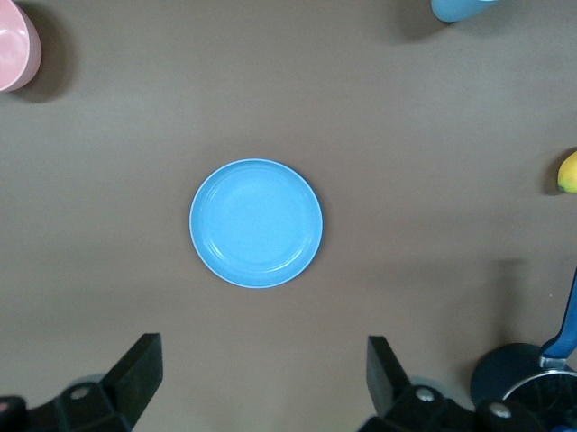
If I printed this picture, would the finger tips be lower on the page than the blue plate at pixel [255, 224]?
Yes
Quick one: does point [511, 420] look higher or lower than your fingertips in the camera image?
Lower
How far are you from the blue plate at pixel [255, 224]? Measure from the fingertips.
Around 386 millimeters
